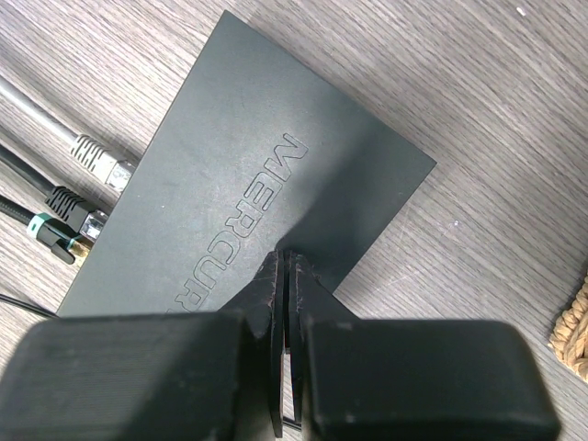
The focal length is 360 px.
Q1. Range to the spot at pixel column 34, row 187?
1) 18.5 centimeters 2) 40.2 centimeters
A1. 1

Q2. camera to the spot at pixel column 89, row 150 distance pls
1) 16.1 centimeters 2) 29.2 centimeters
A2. 1

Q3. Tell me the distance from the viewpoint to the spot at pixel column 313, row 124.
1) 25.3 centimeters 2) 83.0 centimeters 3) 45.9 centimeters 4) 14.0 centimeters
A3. 4

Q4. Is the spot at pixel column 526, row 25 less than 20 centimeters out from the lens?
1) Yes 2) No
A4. 1

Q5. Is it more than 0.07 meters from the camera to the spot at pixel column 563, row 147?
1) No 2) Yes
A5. 2

